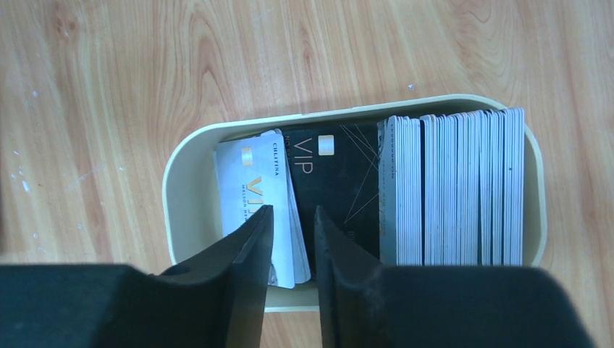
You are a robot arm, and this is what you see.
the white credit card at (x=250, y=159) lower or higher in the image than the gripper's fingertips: higher
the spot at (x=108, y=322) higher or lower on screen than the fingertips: lower
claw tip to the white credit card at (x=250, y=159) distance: 4.9 centimetres
